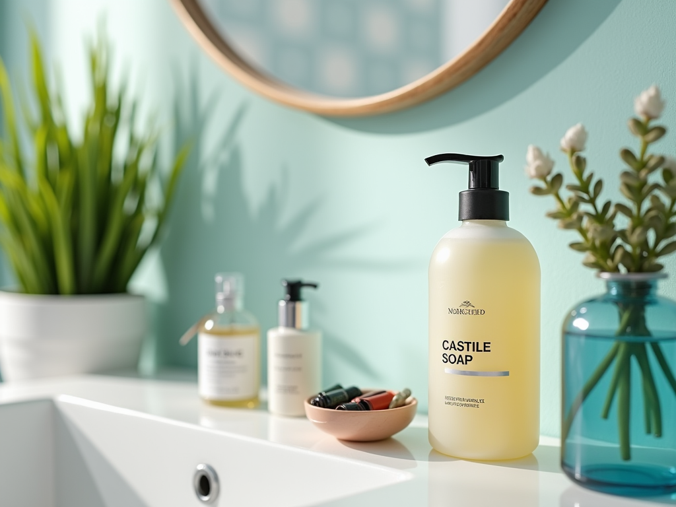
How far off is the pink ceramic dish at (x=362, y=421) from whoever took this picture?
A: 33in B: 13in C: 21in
A
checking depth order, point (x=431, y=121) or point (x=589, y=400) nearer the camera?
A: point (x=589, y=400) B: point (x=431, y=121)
A
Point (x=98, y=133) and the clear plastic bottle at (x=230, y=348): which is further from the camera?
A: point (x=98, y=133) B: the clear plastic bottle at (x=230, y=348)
A
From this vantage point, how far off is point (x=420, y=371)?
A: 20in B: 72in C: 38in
C
